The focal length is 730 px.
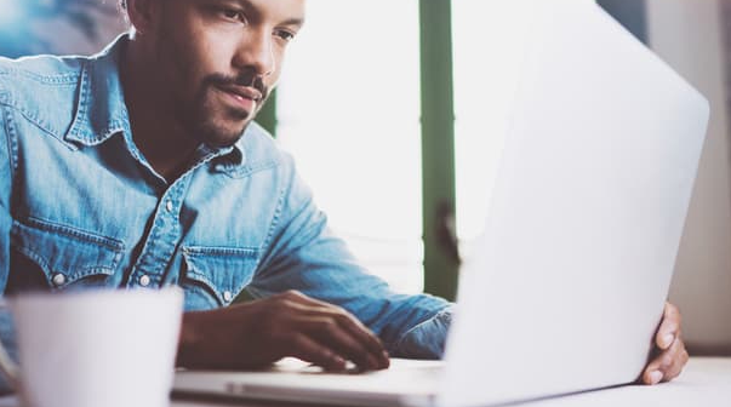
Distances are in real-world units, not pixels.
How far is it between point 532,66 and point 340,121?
2252 millimetres

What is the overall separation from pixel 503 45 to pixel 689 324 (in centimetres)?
117

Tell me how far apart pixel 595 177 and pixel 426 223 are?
6.66 feet

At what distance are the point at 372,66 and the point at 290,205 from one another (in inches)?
53.8

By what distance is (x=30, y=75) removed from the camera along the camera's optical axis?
3.48 feet

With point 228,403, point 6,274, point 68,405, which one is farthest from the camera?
point 6,274

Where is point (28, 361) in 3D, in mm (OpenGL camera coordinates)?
(-193, -91, -411)

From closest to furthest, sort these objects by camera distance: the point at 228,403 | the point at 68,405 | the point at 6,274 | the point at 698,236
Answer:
the point at 68,405, the point at 228,403, the point at 6,274, the point at 698,236

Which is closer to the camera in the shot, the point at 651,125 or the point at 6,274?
the point at 651,125

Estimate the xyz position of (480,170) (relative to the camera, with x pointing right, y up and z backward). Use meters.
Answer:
(0.41, 0.12, -2.59)

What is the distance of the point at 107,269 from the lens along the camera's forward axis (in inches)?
42.4

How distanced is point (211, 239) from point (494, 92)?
5.49ft

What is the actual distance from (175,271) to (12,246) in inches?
9.6

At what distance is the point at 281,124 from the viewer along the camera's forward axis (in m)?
2.62

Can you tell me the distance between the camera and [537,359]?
0.49 m

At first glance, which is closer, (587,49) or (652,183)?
(587,49)

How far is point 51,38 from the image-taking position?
2.43 metres

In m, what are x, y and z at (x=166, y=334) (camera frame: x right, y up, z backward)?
(-0.12, -0.08, -0.44)

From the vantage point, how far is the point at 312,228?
1.38 meters

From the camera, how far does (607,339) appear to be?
1.91ft

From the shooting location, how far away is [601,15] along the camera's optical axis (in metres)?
0.46

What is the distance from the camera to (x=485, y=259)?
1.30 ft
